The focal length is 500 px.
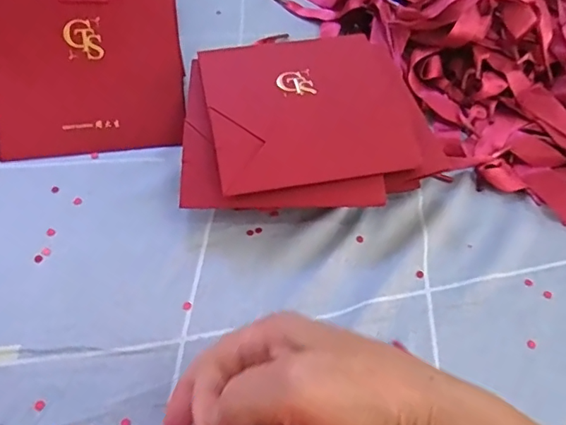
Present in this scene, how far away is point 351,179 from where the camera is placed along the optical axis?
0.345m

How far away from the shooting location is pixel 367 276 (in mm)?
341

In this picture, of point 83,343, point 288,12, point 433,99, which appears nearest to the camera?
point 83,343

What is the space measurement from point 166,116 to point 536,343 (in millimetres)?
316

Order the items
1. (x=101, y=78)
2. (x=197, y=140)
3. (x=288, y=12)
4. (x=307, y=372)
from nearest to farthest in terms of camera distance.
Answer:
(x=307, y=372), (x=197, y=140), (x=101, y=78), (x=288, y=12)

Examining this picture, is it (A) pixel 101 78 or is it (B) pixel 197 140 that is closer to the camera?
(B) pixel 197 140

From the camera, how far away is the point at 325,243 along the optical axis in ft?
1.158

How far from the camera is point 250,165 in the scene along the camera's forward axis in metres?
0.333

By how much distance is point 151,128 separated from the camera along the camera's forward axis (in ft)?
1.311

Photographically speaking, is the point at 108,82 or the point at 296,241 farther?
the point at 108,82

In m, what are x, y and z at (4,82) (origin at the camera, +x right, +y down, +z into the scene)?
(-0.211, -0.098, 0.379)

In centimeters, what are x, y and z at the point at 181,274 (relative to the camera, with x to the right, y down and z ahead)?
(-6.7, 4.2, 33.3)

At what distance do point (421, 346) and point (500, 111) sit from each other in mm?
231

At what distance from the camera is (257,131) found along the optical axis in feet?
1.139

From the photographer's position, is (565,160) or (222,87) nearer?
(222,87)

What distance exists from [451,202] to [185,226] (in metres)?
0.202

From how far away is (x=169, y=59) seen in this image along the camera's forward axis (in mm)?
404

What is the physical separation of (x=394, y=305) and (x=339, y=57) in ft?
0.661

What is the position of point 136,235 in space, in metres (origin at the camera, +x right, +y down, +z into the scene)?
(-0.101, 0.016, 0.347)

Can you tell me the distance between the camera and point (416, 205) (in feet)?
1.250

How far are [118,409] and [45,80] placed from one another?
0.826 feet

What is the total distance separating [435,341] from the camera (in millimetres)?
322

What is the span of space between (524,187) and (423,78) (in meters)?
0.133
